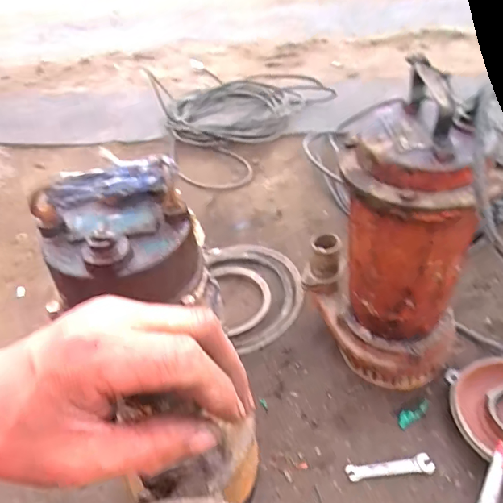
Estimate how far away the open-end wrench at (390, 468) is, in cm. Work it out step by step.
Opposite edges: (344, 472), (434, 463)
True span parallel to the image plane: about 12.6 cm
Span in the image = sqrt((434 - 344)^2 + (472 - 463)^2) = 90 px
Focal length: about 460 px
Depth = focal length * true span / span in the image = 460 * 12.6 / 90 = 64.4 cm
